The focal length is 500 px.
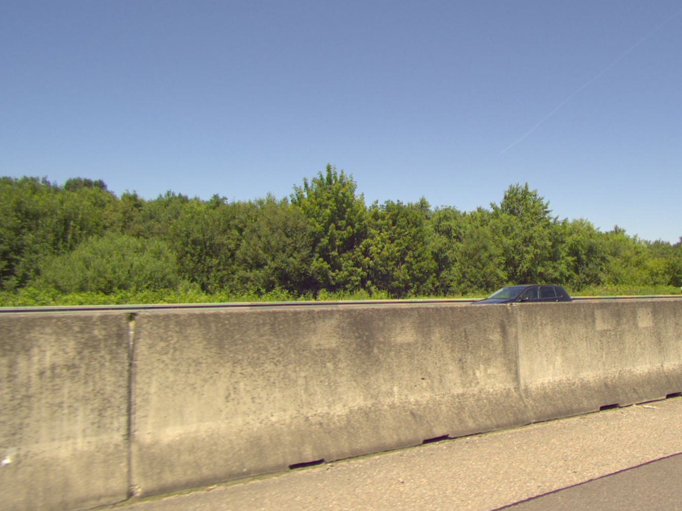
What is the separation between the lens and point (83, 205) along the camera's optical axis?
1502 inches

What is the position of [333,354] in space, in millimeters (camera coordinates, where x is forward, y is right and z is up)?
(4193, -55, -794)

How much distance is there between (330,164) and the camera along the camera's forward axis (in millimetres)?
42485

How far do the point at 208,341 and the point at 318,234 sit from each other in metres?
37.3

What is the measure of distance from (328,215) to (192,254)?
10689 mm

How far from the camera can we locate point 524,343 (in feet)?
16.6

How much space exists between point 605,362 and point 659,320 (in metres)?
1.18

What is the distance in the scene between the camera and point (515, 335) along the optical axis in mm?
5007

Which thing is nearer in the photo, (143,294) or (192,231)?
(143,294)

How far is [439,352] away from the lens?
4.59 metres

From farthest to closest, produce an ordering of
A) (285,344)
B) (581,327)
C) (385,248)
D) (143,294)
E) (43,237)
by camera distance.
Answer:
(385,248)
(43,237)
(143,294)
(581,327)
(285,344)

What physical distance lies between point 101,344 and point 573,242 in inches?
2383

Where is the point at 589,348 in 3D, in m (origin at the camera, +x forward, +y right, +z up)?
(5.40, 2.83, -1.02)

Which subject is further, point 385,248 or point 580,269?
point 580,269

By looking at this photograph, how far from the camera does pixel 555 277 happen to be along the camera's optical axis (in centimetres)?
5589

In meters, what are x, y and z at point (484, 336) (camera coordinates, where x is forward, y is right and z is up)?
(4.82, 1.42, -0.77)

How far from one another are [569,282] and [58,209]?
2004 inches

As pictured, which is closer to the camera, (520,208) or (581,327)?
(581,327)

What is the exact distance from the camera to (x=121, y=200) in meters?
65.6

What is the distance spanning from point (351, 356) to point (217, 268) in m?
35.1

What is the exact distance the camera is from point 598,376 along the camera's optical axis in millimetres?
5419

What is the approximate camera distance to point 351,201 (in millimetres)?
42504

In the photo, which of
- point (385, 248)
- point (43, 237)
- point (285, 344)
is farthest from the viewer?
point (385, 248)
